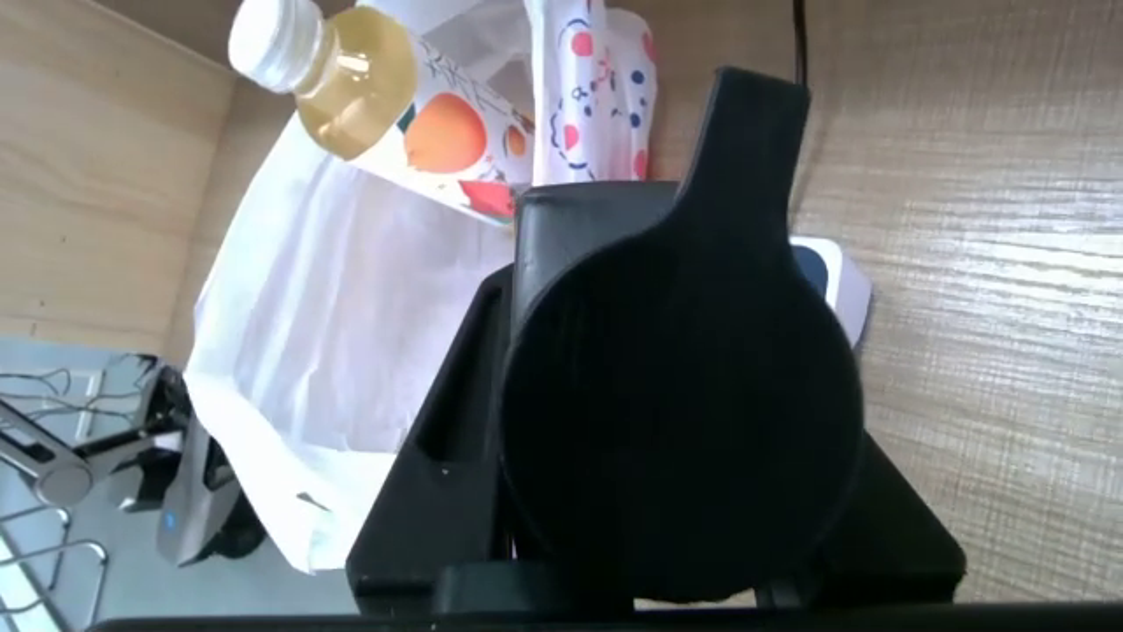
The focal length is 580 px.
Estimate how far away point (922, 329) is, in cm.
23.9
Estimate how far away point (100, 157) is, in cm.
57.2
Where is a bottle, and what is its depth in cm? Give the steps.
Location: (395, 111)
Edge pixels: (351, 163), (414, 37)
Span in the image = √((414 − 351)² + (163 − 37)²) = 141 px
Physical span ≈ 6.4 cm
Distance = focal length × physical span / span in the image = 580 × 6.4 / 141 = 26.3 cm
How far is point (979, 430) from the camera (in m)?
0.223
